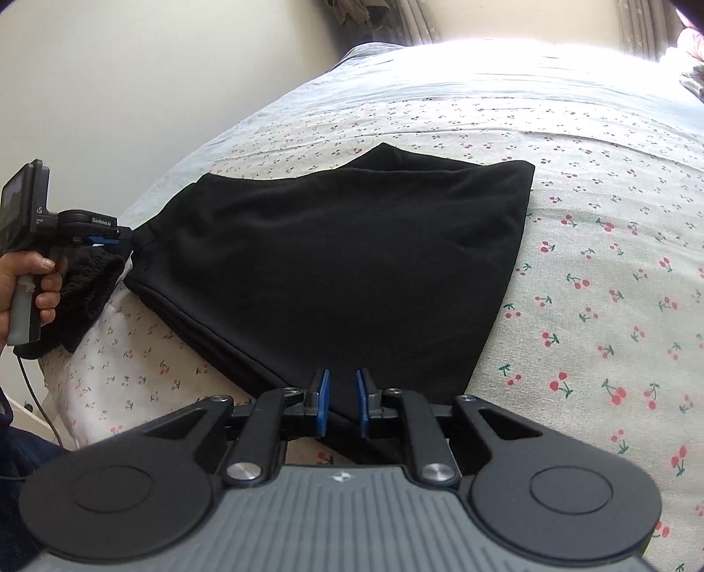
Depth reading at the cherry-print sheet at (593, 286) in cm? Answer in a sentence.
It's roughly 18.5 cm from the lens.
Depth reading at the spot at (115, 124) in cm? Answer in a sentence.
It's roughly 99.8 cm from the lens.
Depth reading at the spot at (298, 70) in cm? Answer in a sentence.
It's roughly 170.2 cm from the lens.
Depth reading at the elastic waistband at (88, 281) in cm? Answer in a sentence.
It's roughly 37.2 cm from the lens.
